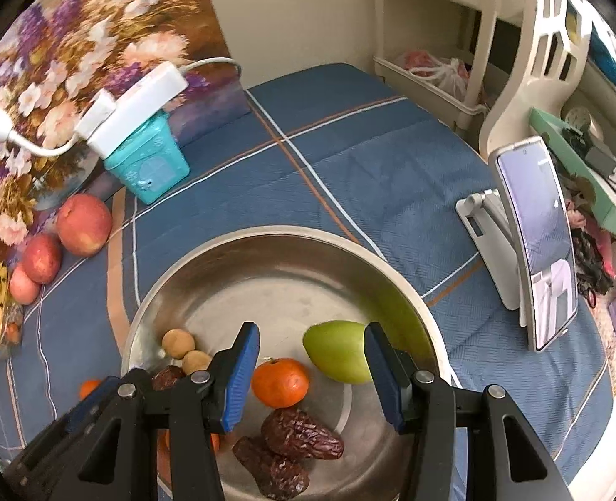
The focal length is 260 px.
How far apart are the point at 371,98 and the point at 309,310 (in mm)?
288

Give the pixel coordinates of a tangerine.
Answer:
(280, 382)

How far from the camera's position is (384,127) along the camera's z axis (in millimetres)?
263

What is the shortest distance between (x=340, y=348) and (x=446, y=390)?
0.266 ft

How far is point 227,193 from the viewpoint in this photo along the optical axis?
24.0cm

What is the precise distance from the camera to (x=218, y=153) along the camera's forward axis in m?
0.273

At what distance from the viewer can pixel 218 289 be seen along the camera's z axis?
0.190 m

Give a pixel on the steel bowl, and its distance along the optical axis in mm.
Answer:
[269,244], 181 mm

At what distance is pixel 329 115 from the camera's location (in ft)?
0.923

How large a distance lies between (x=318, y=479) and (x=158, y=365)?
149mm

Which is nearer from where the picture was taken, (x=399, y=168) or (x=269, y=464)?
(x=269, y=464)

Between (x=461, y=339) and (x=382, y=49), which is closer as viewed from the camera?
(x=461, y=339)

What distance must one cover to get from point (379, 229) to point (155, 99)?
0.243 metres

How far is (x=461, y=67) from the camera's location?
28.0cm

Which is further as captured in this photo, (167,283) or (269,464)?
(167,283)

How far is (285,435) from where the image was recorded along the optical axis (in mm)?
118

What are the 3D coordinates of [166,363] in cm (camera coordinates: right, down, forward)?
(-11.4, 8.9, 16.7)

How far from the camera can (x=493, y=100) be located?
0.247 metres

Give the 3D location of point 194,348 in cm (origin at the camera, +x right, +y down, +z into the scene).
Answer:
(-8.7, 7.3, 17.0)

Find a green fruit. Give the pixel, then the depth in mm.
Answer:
[337, 351], 138 mm
